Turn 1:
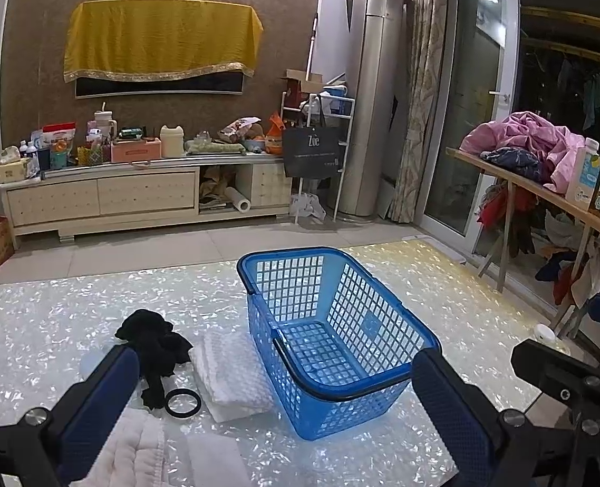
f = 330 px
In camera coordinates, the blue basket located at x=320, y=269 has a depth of 19.6 in.
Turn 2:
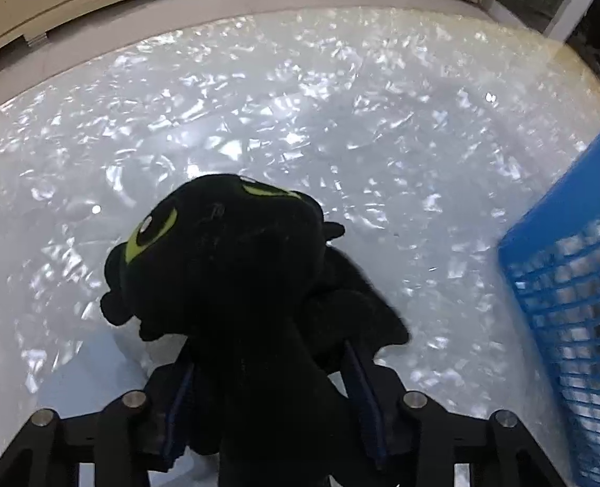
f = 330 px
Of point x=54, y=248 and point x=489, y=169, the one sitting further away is point x=489, y=169.
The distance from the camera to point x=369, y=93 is 8.2 in.
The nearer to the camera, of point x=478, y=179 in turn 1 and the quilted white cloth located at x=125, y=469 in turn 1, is the quilted white cloth located at x=125, y=469 in turn 1.
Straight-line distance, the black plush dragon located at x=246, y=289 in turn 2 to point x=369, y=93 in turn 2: 7.0 in.
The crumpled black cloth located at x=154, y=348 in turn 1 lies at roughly 14.8 in from the camera.
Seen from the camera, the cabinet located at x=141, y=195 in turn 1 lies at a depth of 61.0 in.
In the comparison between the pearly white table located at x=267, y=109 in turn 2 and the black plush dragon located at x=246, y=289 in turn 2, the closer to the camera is the black plush dragon.
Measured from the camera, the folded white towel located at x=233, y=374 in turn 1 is 14.8 in away.
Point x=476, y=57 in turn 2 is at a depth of 10.3 in.
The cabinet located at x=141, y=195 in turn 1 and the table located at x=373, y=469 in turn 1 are 64.4 in apart.
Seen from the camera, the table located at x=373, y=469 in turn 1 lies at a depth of 12.0 in.
